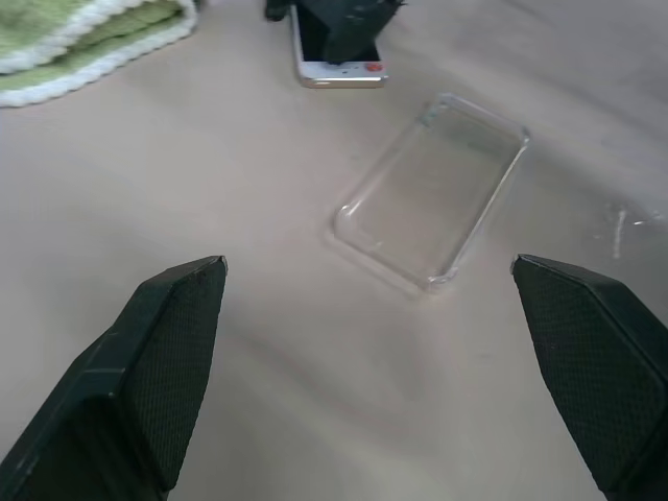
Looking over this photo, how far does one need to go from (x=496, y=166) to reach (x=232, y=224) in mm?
141

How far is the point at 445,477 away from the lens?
0.132 meters

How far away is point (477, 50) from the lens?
0.275m

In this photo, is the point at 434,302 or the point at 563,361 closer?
the point at 563,361

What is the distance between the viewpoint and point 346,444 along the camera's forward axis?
0.137 metres

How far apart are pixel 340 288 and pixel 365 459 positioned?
0.066 meters

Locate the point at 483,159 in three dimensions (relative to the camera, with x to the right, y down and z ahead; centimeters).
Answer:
(8.1, -5.0, 22.2)

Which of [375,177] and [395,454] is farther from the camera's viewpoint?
[375,177]

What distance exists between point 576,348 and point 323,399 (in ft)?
0.299

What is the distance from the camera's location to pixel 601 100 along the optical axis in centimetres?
25.7

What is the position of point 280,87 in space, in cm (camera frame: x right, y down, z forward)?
(-3.1, -9.6, 23.8)

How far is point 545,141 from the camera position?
233mm

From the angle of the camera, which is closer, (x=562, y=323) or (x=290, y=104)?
(x=562, y=323)

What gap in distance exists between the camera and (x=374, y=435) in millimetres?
140

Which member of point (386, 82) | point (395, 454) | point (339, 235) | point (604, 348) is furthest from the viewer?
point (386, 82)

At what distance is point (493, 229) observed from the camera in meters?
0.197

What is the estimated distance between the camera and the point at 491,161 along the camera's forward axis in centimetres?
22.2

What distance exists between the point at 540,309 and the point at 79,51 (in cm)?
25.9

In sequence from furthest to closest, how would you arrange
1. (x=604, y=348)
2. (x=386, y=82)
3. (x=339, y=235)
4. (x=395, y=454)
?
(x=386, y=82)
(x=339, y=235)
(x=395, y=454)
(x=604, y=348)

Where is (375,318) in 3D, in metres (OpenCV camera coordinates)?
(0.017, 0.027, 0.167)

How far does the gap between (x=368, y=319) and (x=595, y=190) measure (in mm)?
146

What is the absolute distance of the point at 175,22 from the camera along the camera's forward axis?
24.2cm

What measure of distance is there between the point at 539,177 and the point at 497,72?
0.090m
